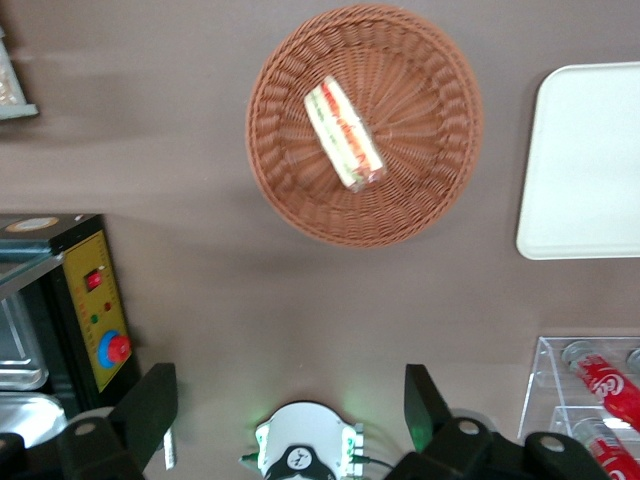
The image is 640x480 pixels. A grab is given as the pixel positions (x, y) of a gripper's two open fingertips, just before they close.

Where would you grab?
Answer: [[328, 164], [373, 132]]

